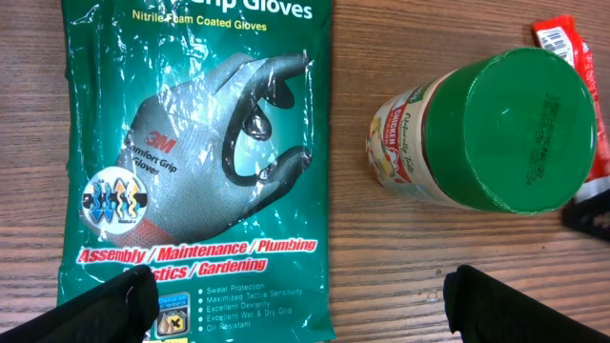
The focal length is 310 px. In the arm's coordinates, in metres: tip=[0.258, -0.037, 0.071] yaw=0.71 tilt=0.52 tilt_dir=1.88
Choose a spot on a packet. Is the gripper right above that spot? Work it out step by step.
Packet: pixel (559, 39)
Going straight down, the gripper lands at: (273, 237)
Error right in the image: about 0.205 m
Error up in the image: about 0.135 m
Image right, in the arm's axes = (cos(yaw), sin(yaw)) = (cos(0.71), sin(0.71)) = (0.758, 0.652)
Image up, in the arm's axes = (-sin(yaw), cos(yaw)) = (-0.652, 0.758)
Move = error right * image right + error up * image up = 0.205 * (0.758, 0.652) + 0.135 * (-0.652, 0.758) = (0.067, 0.236) m
Target = tip + move = (0.258, -0.037) + (0.067, 0.236) = (0.325, 0.199) m
Distance to move = sqrt(0.067^2 + 0.236^2) = 0.245 m
Lined up (within 0.02 m)? 0.245 >= 0.02, so no
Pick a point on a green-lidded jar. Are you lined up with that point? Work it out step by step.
Green-lidded jar: pixel (481, 138)
Going straight down, the gripper lands at: (273, 237)
Error right in the image: about 0.069 m
Error up in the image: about 0.048 m
Image right, in the arm's axes = (cos(yaw), sin(yaw)) = (cos(0.71), sin(0.71)) = (0.758, 0.652)
Image up, in the arm's axes = (-sin(yaw), cos(yaw)) = (-0.652, 0.758)
Move = error right * image right + error up * image up = 0.069 * (0.758, 0.652) + 0.048 * (-0.652, 0.758) = (0.021, 0.081) m
Target = tip + move = (0.258, -0.037) + (0.021, 0.081) = (0.279, 0.044) m
Distance to move = sqrt(0.021^2 + 0.081^2) = 0.084 m
Lined up (within 0.02 m)? 0.084 >= 0.02, so no
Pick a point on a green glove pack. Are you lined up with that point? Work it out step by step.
Green glove pack: pixel (197, 74)
Going straight down, the gripper lands at: (273, 237)
Error right in the image: about -0.041 m
Error up in the image: about 0.083 m
Image right, in the arm's axes = (cos(yaw), sin(yaw)) = (cos(0.71), sin(0.71)) = (0.758, 0.652)
Image up, in the arm's axes = (-sin(yaw), cos(yaw)) = (-0.652, 0.758)
Move = error right * image right + error up * image up = -0.041 * (0.758, 0.652) + 0.083 * (-0.652, 0.758) = (-0.085, 0.036) m
Target = tip + move = (0.258, -0.037) + (-0.085, 0.036) = (0.173, -0.001) m
Distance to move = sqrt((-0.085)^2 + 0.036^2) = 0.092 m
Lined up (within 0.02 m)? 0.092 >= 0.02, so no
